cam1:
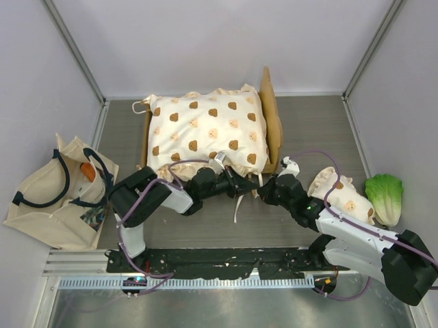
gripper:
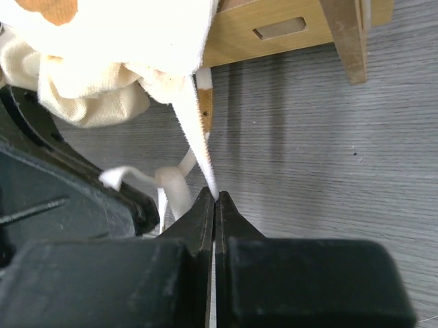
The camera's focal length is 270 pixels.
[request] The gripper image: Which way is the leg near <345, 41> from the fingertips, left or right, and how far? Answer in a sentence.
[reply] Lining my fingers up with the leg near <345, 41> takes a sideways move of 0.052 metres right.
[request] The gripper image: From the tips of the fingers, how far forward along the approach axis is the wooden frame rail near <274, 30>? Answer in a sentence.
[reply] The axial distance from the jaws to the wooden frame rail near <274, 30> is 0.038 metres.
